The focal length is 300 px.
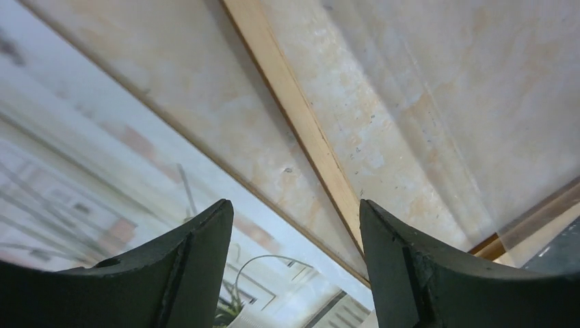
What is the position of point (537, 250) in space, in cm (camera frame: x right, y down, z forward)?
(28.6, 10.2, 34.4)

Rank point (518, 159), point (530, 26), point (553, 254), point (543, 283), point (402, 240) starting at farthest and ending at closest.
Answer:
point (553, 254)
point (518, 159)
point (530, 26)
point (402, 240)
point (543, 283)

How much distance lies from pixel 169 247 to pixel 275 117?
5.65 inches

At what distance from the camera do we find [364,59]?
0.218m

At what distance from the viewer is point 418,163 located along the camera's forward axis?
26.1 cm

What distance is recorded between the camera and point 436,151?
0.262m

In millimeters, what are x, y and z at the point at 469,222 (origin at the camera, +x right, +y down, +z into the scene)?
(180, 60, 302)

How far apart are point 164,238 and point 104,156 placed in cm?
12.9

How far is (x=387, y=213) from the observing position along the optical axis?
115 millimetres

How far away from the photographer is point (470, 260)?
72 mm

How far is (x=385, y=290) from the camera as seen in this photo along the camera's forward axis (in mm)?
102

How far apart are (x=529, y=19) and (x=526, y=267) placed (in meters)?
0.274

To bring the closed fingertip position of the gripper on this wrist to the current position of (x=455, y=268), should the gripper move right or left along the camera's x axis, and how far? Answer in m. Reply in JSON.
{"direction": "right", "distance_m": 0.034}

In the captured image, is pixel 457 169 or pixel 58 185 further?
pixel 457 169

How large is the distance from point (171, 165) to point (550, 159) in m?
0.367

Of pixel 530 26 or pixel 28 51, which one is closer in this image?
pixel 28 51

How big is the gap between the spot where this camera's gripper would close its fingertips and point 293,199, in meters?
0.087

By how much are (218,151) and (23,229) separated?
5.22 inches

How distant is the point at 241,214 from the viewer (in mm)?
227

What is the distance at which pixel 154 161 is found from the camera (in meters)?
0.197

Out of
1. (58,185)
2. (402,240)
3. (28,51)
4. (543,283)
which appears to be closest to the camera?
(543,283)

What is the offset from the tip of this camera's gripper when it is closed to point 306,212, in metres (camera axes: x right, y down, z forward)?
(0.010, 0.020, 0.094)

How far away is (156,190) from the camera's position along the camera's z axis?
0.203 meters

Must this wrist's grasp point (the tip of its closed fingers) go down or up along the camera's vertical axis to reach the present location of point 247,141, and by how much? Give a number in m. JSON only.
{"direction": "up", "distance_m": 0.036}

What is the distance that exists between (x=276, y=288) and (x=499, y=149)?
24.7cm

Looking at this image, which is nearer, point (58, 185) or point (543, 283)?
point (543, 283)

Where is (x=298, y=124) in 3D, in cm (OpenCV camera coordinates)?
(0.3, -2.9, 21.9)
